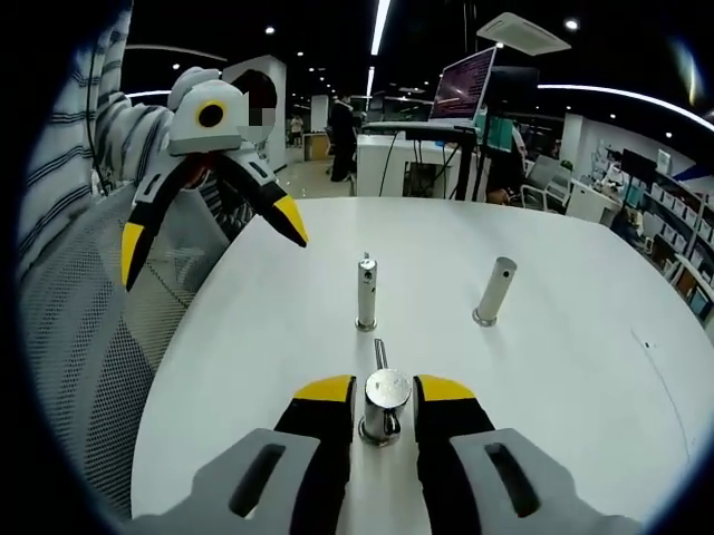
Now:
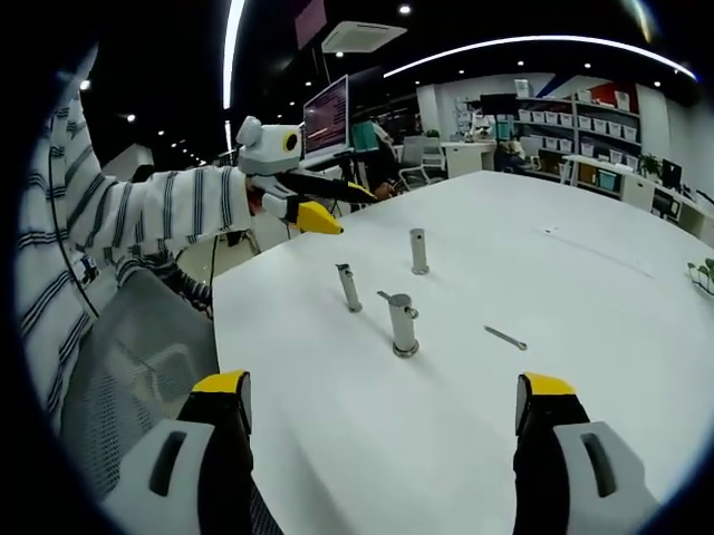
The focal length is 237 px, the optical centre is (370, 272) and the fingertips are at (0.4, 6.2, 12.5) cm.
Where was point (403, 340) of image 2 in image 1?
[378, 431]
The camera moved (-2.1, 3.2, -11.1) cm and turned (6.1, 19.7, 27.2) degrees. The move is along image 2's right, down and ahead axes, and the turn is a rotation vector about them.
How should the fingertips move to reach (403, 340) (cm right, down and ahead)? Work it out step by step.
Same point in image 1: (378, 431)
Lens distortion: too large to triangulate
Depth ≈ 21.4 cm
Right of the camera ≈ 3.0 cm
Down from the camera ≈ 6.4 cm
From the fingertips = (right, down, depth) − fingertips = (3.0, 6.4, 21.4) − (0.4, 6.2, 12.5) = (2.6, 0.2, 8.9) cm
Would the fingertips close on that exact spot? no
